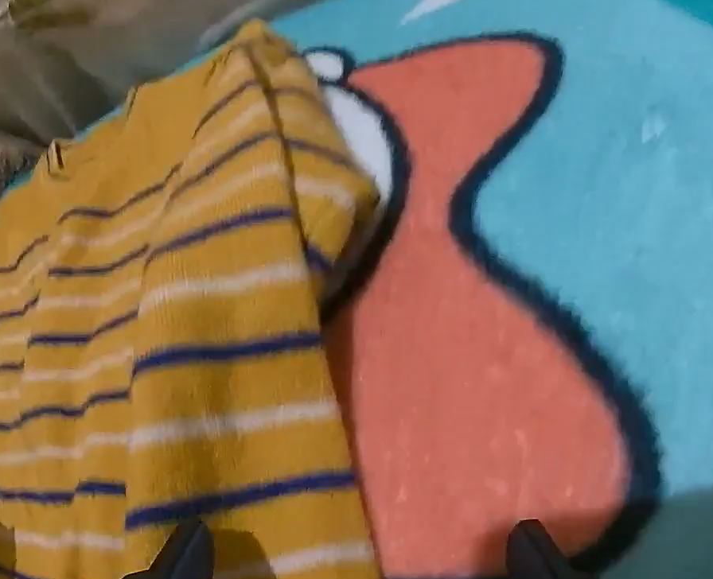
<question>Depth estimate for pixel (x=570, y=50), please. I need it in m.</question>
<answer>0.194 m.</answer>
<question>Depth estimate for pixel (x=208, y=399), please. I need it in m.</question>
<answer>0.129 m.</answer>
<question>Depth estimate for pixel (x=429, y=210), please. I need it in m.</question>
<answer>0.172 m.</answer>
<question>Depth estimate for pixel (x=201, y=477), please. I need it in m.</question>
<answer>0.119 m.</answer>
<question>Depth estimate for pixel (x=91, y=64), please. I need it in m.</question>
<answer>0.376 m.</answer>
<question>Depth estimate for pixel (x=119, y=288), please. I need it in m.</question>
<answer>0.227 m.</answer>
